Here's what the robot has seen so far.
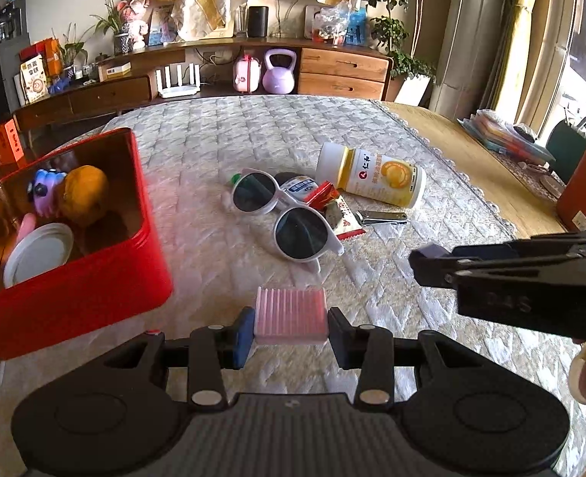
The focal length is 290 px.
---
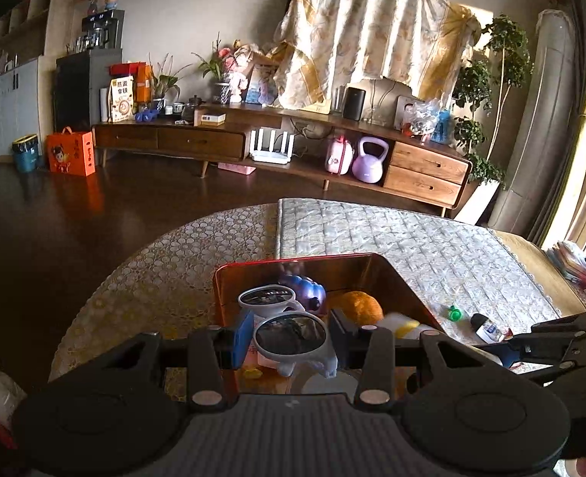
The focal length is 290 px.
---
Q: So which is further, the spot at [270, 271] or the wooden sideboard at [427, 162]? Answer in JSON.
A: {"estimate": "wooden sideboard at [427, 162]"}
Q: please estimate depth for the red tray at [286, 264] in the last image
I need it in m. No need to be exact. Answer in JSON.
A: {"estimate_m": 0.27}
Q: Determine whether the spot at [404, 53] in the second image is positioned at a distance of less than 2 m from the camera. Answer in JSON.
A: {"estimate": true}
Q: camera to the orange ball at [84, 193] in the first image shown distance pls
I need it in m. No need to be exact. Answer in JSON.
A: {"estimate_m": 0.19}
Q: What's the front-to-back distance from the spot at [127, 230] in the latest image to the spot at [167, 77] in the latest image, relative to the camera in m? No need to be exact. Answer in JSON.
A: {"estimate_m": 0.42}
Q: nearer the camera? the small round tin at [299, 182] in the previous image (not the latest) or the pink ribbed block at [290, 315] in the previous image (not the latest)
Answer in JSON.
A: {"estimate": "pink ribbed block"}
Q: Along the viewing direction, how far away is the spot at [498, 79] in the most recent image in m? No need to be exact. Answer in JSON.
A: {"estimate_m": 1.24}
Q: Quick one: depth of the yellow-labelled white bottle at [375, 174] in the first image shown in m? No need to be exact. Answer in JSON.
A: {"estimate_m": 0.26}
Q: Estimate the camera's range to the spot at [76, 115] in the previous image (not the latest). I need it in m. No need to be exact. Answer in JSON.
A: {"estimate_m": 1.29}
